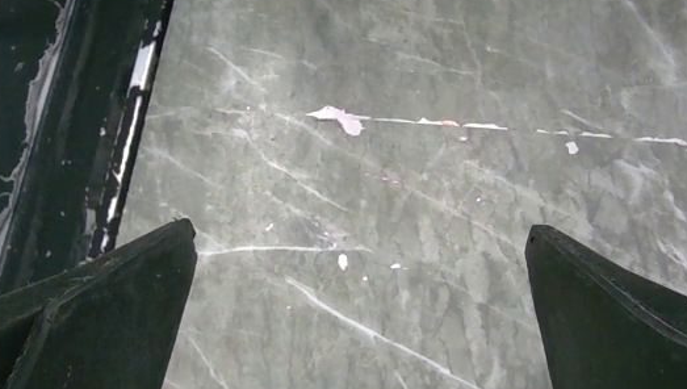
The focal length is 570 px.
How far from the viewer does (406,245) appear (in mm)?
313

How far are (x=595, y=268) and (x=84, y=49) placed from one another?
0.358 m

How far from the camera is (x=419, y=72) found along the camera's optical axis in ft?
1.102

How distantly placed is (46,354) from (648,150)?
30.7 cm

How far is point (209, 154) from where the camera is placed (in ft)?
1.129

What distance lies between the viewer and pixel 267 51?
1.165ft

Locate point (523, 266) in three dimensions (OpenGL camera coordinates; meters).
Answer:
(0.096, -0.038, -0.301)

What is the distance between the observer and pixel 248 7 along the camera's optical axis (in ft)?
1.197

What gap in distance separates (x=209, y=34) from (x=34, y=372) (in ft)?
1.010

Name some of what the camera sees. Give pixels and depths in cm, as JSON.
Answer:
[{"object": "black base rail", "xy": [95, 78], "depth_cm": 36.7}]

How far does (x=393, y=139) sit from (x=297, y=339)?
0.402 ft

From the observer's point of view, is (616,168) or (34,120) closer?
(616,168)

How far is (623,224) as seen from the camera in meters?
0.298

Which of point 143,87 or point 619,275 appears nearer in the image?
point 619,275

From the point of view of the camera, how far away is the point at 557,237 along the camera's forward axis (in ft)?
0.417

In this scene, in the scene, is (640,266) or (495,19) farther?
(495,19)

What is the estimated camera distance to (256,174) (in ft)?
1.104

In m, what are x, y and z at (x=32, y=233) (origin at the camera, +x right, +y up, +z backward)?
(-0.183, -0.022, -0.347)
